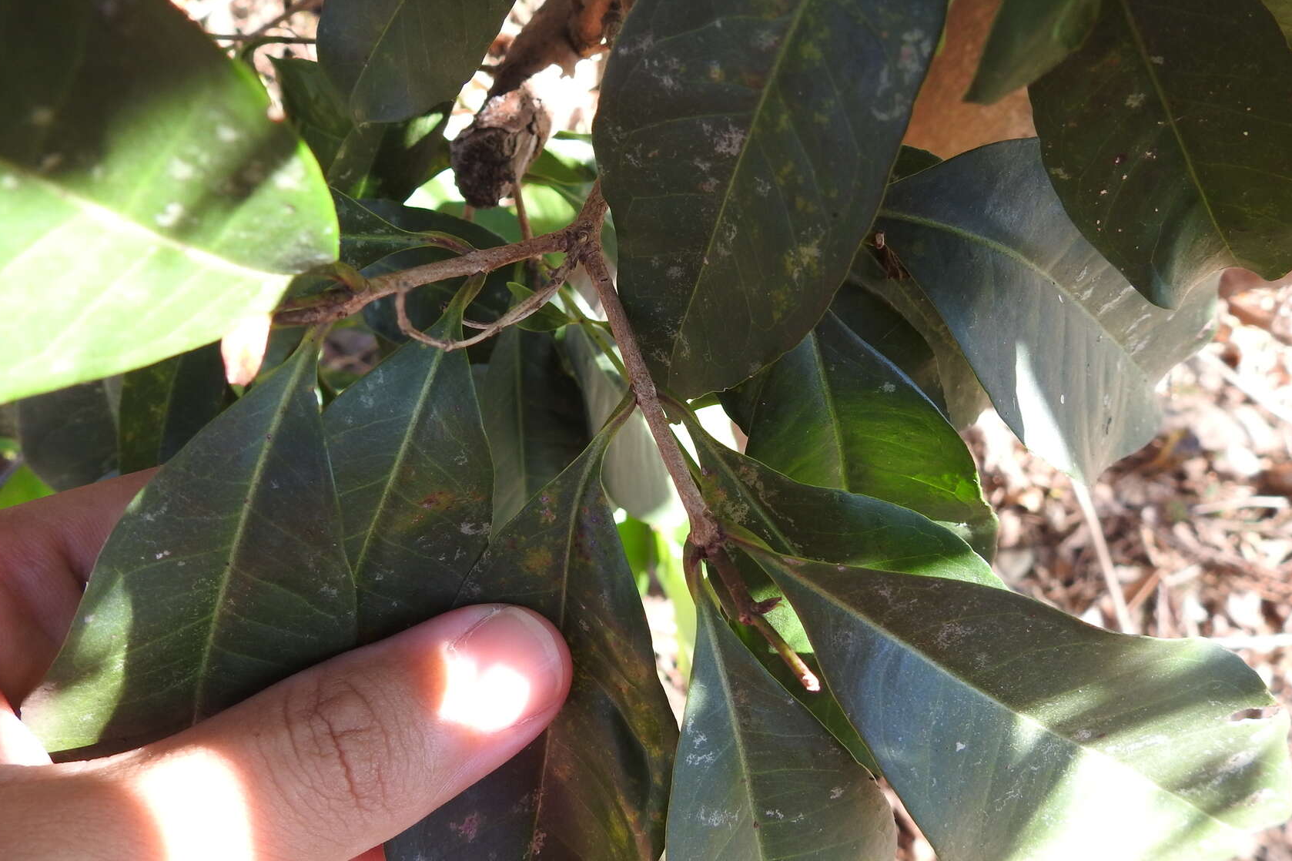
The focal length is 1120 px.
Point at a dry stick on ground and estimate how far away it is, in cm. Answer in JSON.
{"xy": [1105, 558], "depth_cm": 45.3}
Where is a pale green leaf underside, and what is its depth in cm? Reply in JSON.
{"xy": [1039, 304], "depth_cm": 18.7}
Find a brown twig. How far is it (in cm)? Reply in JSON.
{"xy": [647, 391], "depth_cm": 16.6}
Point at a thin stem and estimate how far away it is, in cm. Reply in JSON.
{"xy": [447, 269], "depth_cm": 16.0}
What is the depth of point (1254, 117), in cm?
13.7
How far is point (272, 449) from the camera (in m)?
0.161
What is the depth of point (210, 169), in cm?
12.3
